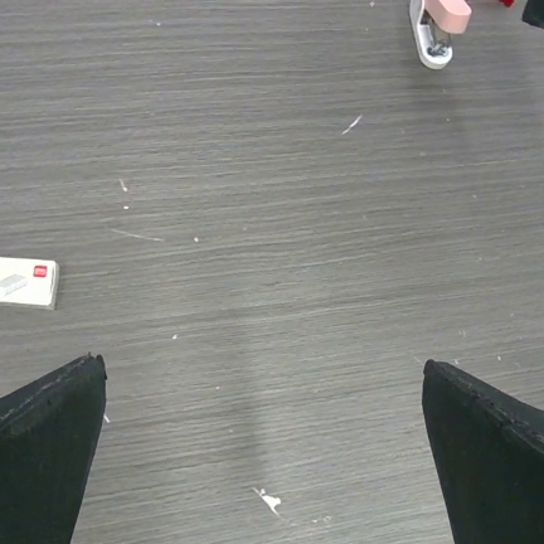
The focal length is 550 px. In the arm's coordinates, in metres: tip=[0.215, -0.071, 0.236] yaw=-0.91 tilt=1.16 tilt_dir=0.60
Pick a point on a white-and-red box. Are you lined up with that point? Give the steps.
White-and-red box: at (14, 282)
Spot straight below the gripper: (220, 426)
Offset right in the picture ≈ -0.138 m
Offset up in the picture ≈ 0.090 m
Picture right, in the arm's axes = (cos(yaw), sin(yaw)) = (cos(-0.91), sin(-0.91)) = (0.614, -0.790)
Picture up, in the arm's axes = (-sin(yaw), cos(yaw)) = (0.790, 0.614)
Move = offset right × picture right + offset up × picture up = -0.138 × (0.614, -0.790) + 0.090 × (0.790, 0.614) = (-0.014, 0.164) m
Goal = tip + move = (0.215, -0.071) + (-0.014, 0.164) = (0.201, 0.093) m
Distance to move = √((-0.014)² + 0.164²) = 0.165 m
Lined up (within 0.02 m)? 0.165 ≥ 0.02, so no
